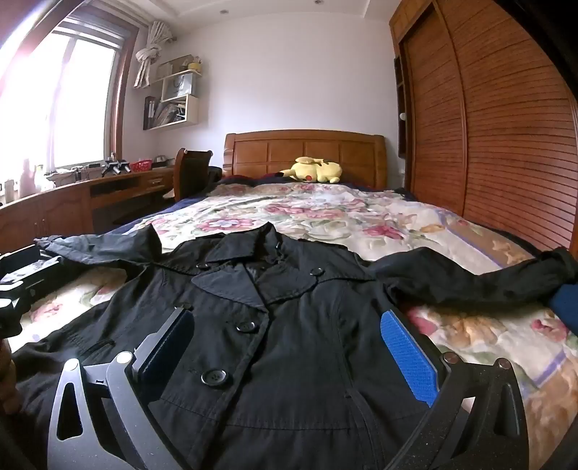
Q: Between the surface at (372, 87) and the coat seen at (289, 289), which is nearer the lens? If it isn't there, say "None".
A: The coat seen at (289, 289), by the look of it.
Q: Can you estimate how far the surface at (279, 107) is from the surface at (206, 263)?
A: Looks like 6.0ft.
